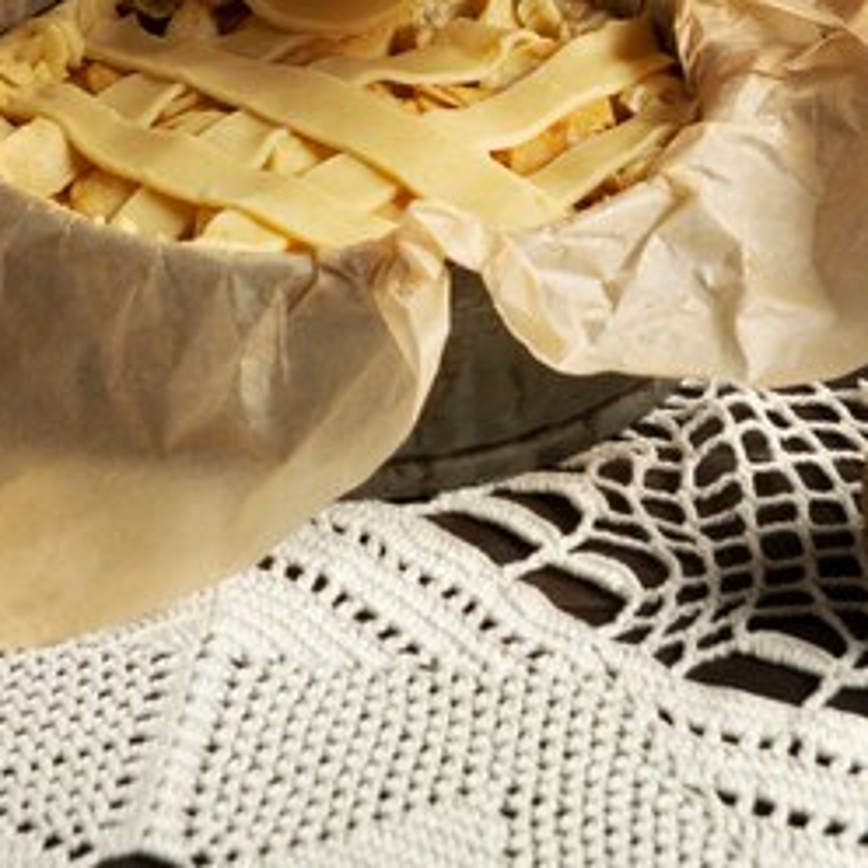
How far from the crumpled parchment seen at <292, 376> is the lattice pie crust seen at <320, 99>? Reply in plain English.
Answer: My estimate is 0.12 m.
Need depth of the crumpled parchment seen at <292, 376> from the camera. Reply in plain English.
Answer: That's 1.28 m.
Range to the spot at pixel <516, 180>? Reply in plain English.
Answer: I'd estimate 1.34 m.
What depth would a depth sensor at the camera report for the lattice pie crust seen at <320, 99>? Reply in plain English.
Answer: Its depth is about 1.38 m.
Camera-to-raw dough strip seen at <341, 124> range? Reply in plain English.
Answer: That's 1.37 m.
